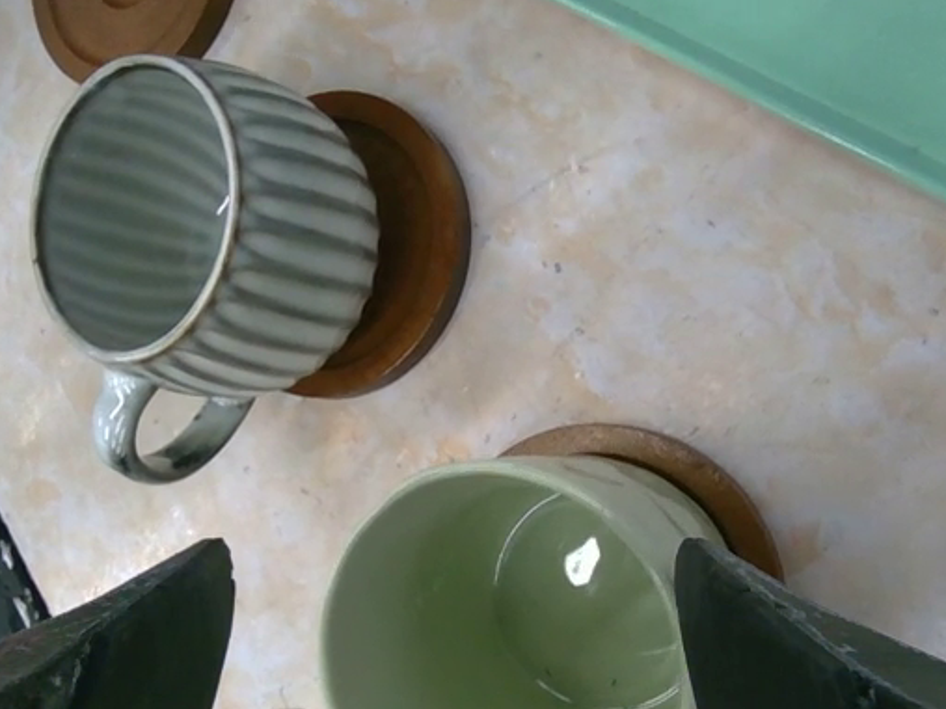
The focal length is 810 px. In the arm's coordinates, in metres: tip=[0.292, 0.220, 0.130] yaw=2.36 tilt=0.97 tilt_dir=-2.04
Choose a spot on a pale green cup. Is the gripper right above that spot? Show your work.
Pale green cup: pixel (514, 674)
Where the gripper would land: (604, 524)
Gap right in the image ≈ -0.025 m
Gap up in the image ≈ -0.046 m
Image right, in the arm's axes = (cos(yaw), sin(yaw)) = (cos(2.36), sin(2.36)) = (-0.710, 0.704)
Image up, in the arm's axes = (-sin(yaw), cos(yaw)) = (-0.704, -0.710)
Move = gap right × image right + gap up × image up = -0.025 × (-0.710, 0.704) + (-0.046) × (-0.704, -0.710) = (0.050, 0.015) m
Target = tip + move = (0.292, 0.220) + (0.050, 0.015) = (0.342, 0.235) m
Length of the move = √(0.050² + 0.015²) = 0.052 m
Lined up (within 0.02 m)? 0.052 ≥ 0.02, so no
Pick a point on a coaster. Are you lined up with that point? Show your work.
Coaster: pixel (717, 499)
Where the gripper would land: (604, 524)
Gap right in the image ≈ 0.034 m
Gap up in the image ≈ 0.008 m
Image right, in the arm's axes = (cos(yaw), sin(yaw)) = (cos(2.36), sin(2.36)) = (-0.710, 0.704)
Image up, in the arm's axes = (-sin(yaw), cos(yaw)) = (-0.704, -0.710)
Move = gap right × image right + gap up × image up = 0.034 × (-0.710, 0.704) + 0.008 × (-0.704, -0.710) = (-0.030, 0.018) m
Target = tip + move = (0.292, 0.220) + (-0.030, 0.018) = (0.262, 0.238) m
Length of the move = √((-0.030)² + 0.018²) = 0.035 m
Lined up (within 0.02 m)? 0.035 ≥ 0.02, so no
